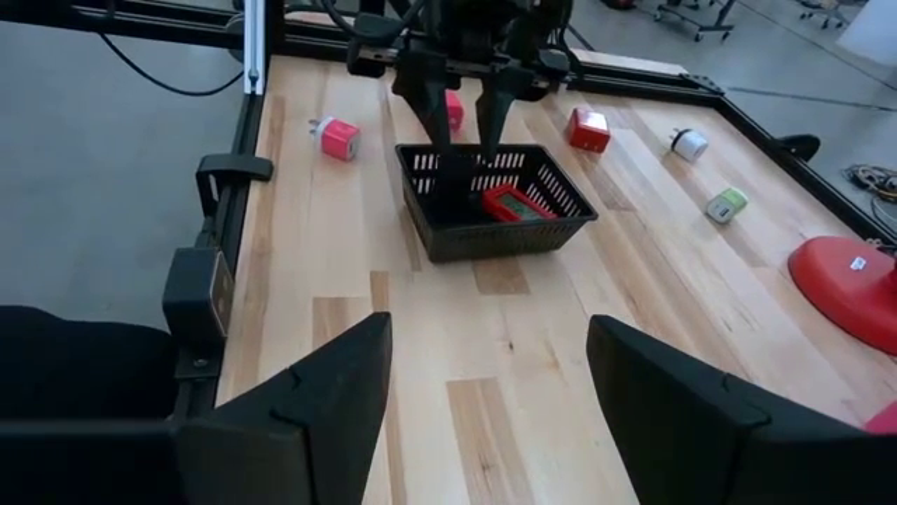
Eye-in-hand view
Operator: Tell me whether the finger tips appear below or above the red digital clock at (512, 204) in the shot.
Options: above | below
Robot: below
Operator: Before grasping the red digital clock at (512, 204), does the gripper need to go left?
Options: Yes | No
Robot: No
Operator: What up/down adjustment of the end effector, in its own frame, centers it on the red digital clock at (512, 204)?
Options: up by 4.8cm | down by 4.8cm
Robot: down by 4.8cm
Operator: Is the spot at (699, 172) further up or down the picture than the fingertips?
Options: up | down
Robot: up
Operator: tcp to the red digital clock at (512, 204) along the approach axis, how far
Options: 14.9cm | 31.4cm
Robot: 31.4cm
